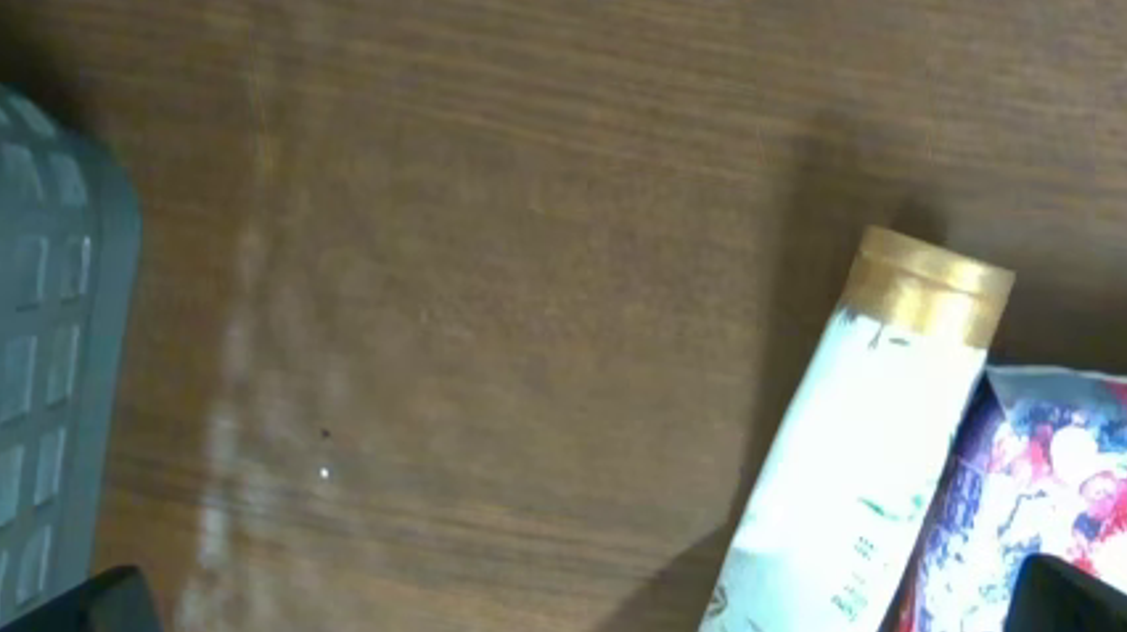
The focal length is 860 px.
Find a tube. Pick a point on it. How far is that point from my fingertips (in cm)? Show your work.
Where the fingertips would meet: at (581, 609), depth ~ 9.5 cm
Tube: at (826, 538), depth ~ 27.7 cm
Forward = object depth - fingertip depth = 27.7 - 9.5 = 18.2 cm
Right of the fingertips ~ 7.7 cm
Down from the fingertips ~ 4.1 cm
Straight-line distance = sqrt(forward**2 + right**2 + down**2) = sqrt(18.2**2 + 7.7**2 + 4.1**2) = 20.2 cm
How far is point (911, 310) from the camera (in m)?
0.261
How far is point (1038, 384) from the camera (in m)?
0.260
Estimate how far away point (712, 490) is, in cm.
31.6
